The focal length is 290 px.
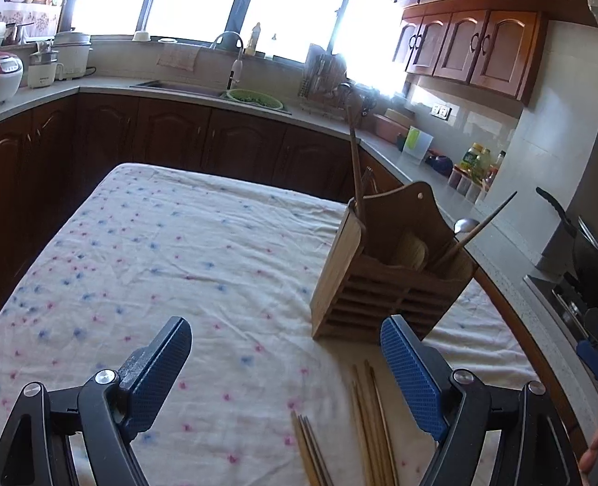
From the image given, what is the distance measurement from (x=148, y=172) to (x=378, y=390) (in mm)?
523

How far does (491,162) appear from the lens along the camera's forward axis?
1081 mm

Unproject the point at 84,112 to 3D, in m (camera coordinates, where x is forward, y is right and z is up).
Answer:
(0.982, -1.016, 0.628)

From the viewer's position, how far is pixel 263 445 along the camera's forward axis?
7.39 inches

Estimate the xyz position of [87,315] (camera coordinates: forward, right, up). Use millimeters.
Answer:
(221, -207, -72)

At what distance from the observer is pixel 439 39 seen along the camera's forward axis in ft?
3.569

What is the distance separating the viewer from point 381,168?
1.097 meters

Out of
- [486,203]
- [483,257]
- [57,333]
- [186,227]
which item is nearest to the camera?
[57,333]

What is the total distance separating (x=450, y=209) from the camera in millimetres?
766

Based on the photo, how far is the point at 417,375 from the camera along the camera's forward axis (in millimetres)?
80

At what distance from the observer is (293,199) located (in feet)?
1.868

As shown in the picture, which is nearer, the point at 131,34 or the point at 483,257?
the point at 483,257

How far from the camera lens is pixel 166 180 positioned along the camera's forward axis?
490 mm

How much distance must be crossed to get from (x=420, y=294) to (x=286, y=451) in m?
0.198

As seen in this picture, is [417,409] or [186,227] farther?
[186,227]

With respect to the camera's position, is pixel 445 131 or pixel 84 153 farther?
pixel 445 131

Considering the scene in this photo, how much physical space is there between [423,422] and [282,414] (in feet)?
0.598

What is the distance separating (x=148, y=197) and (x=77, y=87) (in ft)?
3.672

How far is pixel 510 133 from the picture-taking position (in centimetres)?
98.9

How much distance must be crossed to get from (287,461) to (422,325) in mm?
211

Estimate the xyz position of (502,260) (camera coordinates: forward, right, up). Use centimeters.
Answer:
(58.1, 50.4, -4.3)

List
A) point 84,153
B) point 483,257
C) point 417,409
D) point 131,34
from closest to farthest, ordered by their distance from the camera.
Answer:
point 417,409, point 483,257, point 84,153, point 131,34

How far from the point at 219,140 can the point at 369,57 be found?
51.02 inches
